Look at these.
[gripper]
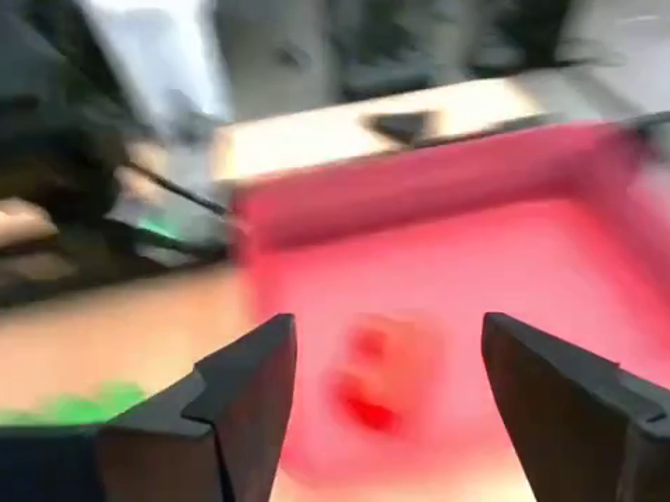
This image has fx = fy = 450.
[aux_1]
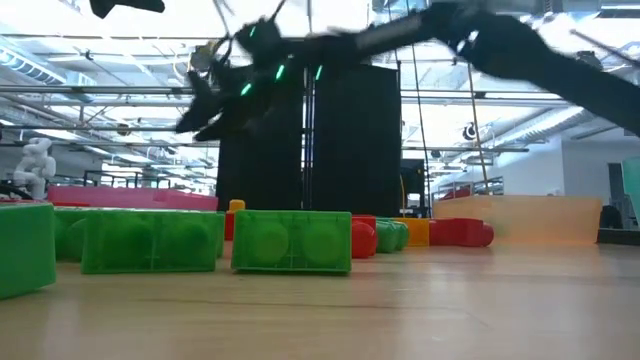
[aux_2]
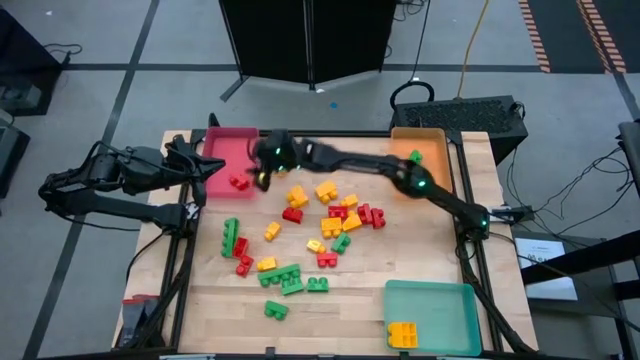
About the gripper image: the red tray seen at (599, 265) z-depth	304 mm
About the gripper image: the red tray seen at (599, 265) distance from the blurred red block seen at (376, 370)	180 mm
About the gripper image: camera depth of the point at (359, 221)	342 mm
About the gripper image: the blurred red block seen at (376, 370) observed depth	244 mm
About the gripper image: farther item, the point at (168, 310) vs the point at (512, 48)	The point at (512, 48)
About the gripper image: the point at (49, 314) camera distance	325 mm
